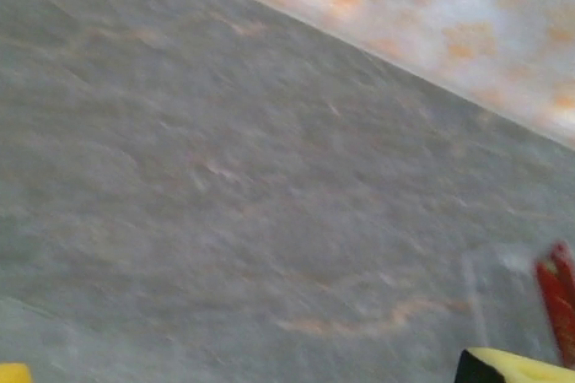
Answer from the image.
If the image were mistakenly rotated a full 360 degrees, which side of centre would the red card near (567, 302) land on, left or right?
[1] left
[2] right
=> 2
Assuming grippers parked at each side edge of the image and the closer one picks things up, will the right gripper pick up the red card near (567, 302)?
[1] no
[2] yes
=> 2
